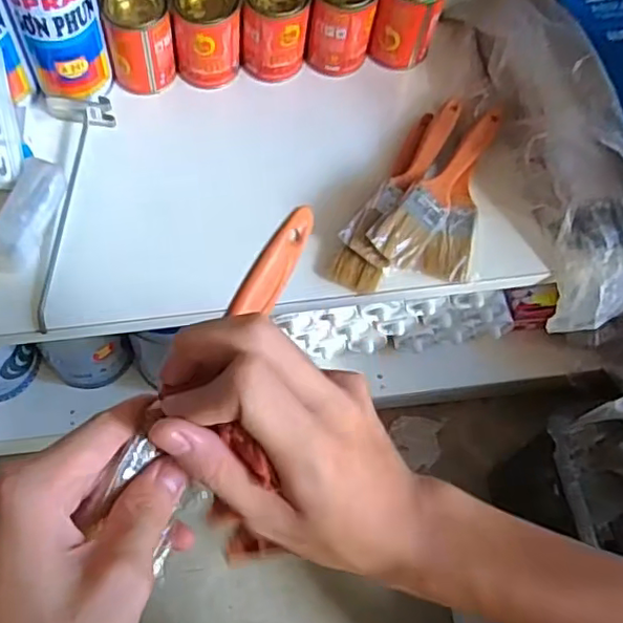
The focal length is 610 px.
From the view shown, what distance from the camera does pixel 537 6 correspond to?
1.915 feet

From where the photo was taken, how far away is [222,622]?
2.180 ft

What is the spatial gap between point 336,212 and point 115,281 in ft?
0.771

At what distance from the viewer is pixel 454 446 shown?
0.829 meters

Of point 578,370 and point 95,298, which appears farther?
point 578,370

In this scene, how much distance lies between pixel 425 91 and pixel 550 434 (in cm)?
35.1

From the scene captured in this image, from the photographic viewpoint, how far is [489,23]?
1.988 ft

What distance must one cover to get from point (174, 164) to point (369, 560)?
44.9cm

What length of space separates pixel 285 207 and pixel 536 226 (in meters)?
0.233

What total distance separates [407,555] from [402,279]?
0.885ft

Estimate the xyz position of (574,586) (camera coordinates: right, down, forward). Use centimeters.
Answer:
(10.7, 11.6, 25.5)

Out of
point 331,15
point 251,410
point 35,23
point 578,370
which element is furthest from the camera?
point 578,370

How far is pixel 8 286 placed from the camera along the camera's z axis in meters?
0.460

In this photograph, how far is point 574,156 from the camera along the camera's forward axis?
1.684 feet

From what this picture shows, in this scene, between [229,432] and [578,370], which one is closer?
[229,432]

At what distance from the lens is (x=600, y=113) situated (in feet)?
1.697

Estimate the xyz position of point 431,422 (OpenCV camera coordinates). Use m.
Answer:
(0.153, 0.154, 0.827)

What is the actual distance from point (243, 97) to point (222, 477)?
454 millimetres

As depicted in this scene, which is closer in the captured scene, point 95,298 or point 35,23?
point 35,23

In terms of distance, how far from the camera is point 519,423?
849 mm

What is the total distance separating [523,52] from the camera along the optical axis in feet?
1.807

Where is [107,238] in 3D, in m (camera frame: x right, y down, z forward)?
(-0.199, -0.066, 0.577)

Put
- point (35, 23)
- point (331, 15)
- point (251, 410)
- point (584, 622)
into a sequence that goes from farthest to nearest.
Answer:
point (331, 15)
point (35, 23)
point (584, 622)
point (251, 410)
